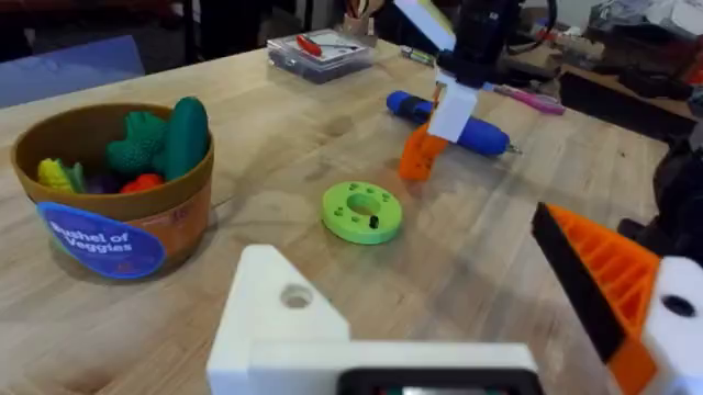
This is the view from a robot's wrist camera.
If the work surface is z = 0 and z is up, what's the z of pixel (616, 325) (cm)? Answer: It's 21.3 centimetres up.
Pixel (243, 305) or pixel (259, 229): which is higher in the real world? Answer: Pixel (243, 305) is higher.
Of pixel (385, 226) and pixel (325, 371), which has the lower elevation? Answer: It's pixel (385, 226).
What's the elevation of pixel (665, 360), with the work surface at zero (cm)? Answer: It's 22.0 centimetres up.
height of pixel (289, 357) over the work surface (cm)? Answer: Its height is 21.5 centimetres.
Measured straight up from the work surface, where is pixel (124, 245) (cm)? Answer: It's 5.1 centimetres up.
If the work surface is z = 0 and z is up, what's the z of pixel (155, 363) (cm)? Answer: It's 0.0 centimetres up.
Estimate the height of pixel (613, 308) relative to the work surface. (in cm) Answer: It's 21.5 centimetres up.
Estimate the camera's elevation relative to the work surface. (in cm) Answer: The camera is at 27.9 centimetres.
